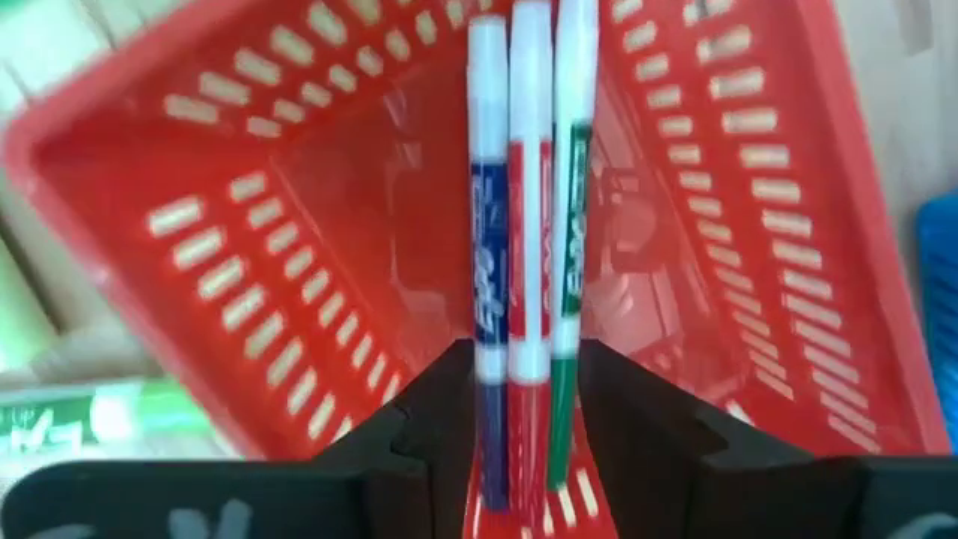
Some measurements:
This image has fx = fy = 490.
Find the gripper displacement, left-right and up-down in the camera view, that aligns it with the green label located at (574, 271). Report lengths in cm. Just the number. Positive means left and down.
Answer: (-1.2, -1.4)
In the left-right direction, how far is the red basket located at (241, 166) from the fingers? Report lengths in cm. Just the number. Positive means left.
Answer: 6.5
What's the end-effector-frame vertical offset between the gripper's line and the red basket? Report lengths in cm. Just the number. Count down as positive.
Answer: -4.0
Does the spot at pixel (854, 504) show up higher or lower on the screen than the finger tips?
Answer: lower
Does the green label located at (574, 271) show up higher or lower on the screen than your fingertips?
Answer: higher
